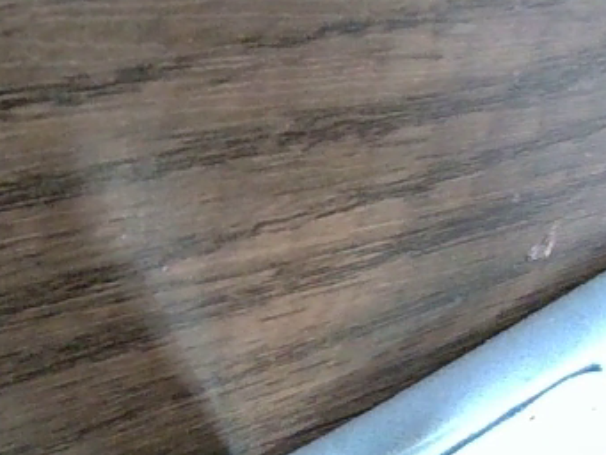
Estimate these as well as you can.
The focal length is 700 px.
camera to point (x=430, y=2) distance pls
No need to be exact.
Maybe 7 centimeters.

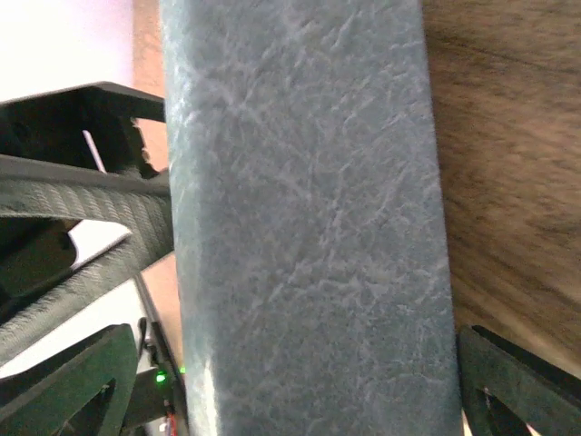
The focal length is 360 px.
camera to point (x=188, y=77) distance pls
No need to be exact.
Maybe 7 centimeters.

